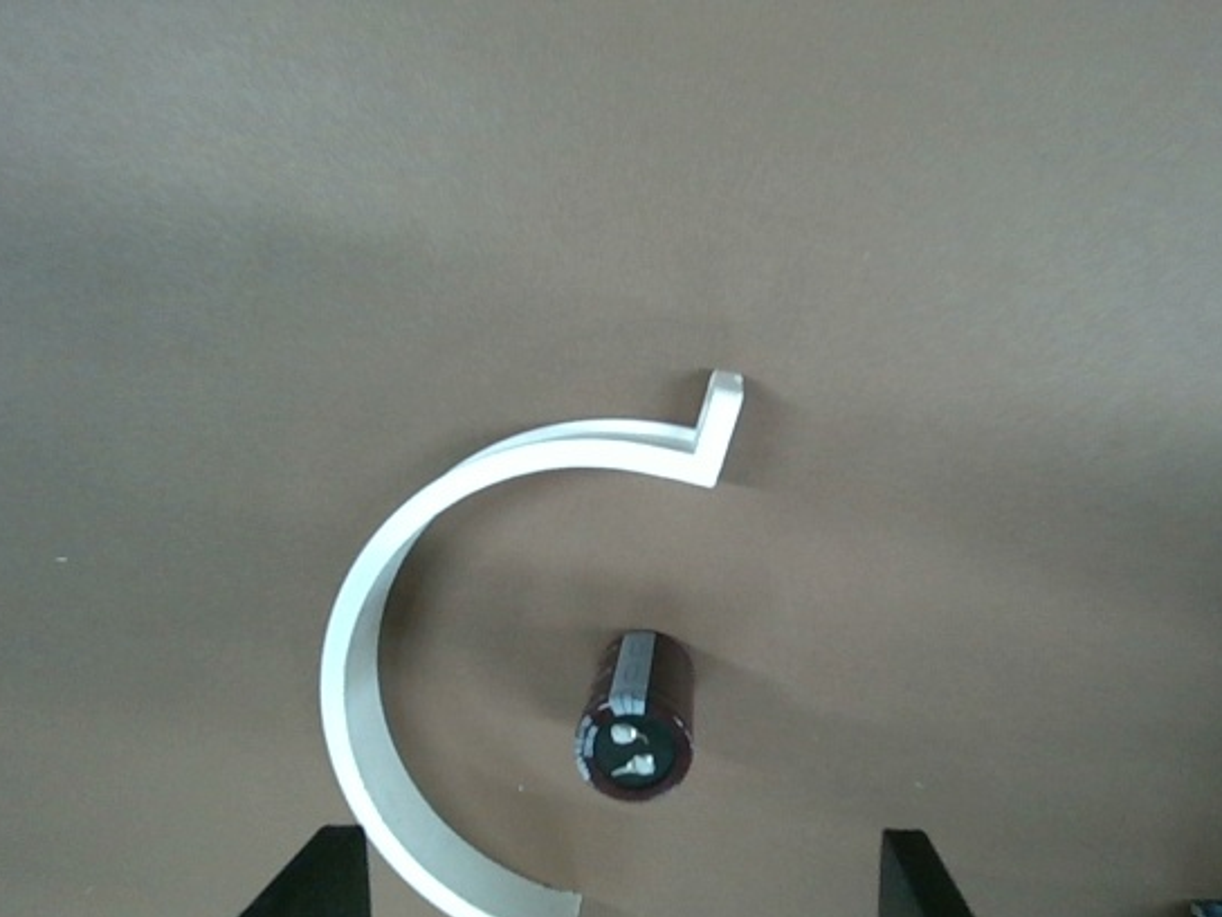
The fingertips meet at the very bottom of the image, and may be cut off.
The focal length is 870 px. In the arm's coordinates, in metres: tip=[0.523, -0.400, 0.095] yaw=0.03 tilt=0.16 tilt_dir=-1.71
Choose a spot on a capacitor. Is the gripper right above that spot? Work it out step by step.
Capacitor: pixel (639, 715)
Going straight down, the gripper lands at: (642, 748)
Offset right in the picture ≈ -0.001 m
Offset up in the picture ≈ 0.009 m
Picture right, in the arm's axes = (cos(yaw), sin(yaw)) = (cos(0.03), sin(0.03)) = (1.000, 0.030)
Picture up, in the arm's axes = (-sin(yaw), cos(yaw)) = (-0.030, 1.000)
Move = offset right · picture right + offset up · picture up = -0.001 · (1.000, 0.030) + 0.009 · (-0.030, 1.000) = (-0.001, 0.009) m
Goal = tip + move = (0.523, -0.400) + (-0.001, 0.009) = (0.522, -0.391) m
Length of the move = √((-0.001)² + 0.009²) = 0.009 m
Lined up (within 0.02 m)? 0.009 < 0.02, so yes
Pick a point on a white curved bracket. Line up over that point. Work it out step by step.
White curved bracket: pixel (353, 684)
Going straight down, the gripper lands at: (642, 748)
Offset right in the picture ≈ -0.083 m
Offset up in the picture ≈ 0.004 m
Picture right, in the arm's axes = (cos(yaw), sin(yaw)) = (cos(0.03), sin(0.03)) = (1.000, 0.030)
Picture up, in the arm's axes = (-sin(yaw), cos(yaw)) = (-0.030, 1.000)
Move = offset right · picture right + offset up · picture up = -0.083 · (1.000, 0.030) + 0.004 · (-0.030, 1.000) = (-0.083, 0.002) m
Goal = tip + move = (0.523, -0.400) + (-0.083, 0.002) = (0.440, -0.398) m
Length of the move = √((-0.083)² + 0.002²) = 0.083 m
Lined up already (within 0.02 m)? 0.083 ≥ 0.02, so no
